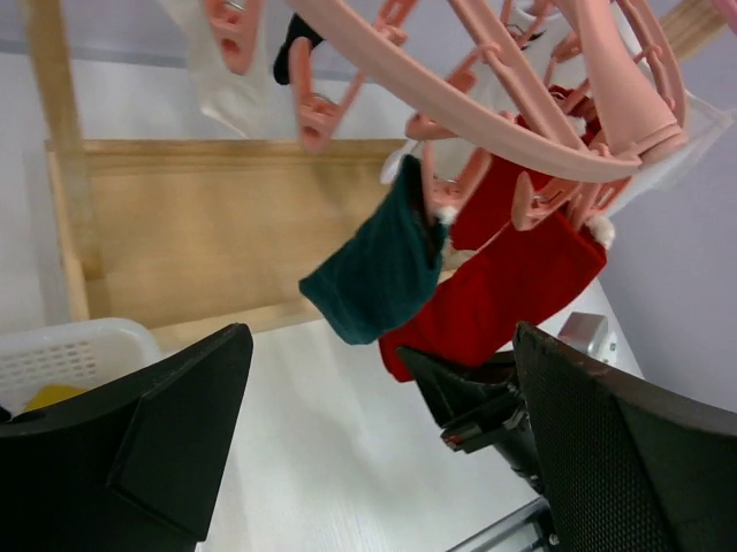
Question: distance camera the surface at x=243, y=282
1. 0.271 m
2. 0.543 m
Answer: 2

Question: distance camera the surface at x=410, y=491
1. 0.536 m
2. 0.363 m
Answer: 1

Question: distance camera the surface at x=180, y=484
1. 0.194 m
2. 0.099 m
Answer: 2

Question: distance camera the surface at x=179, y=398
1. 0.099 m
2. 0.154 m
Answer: 1

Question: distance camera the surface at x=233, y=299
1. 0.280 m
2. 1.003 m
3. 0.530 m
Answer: 3

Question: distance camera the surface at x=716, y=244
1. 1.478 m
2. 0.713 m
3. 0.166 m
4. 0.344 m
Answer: 2

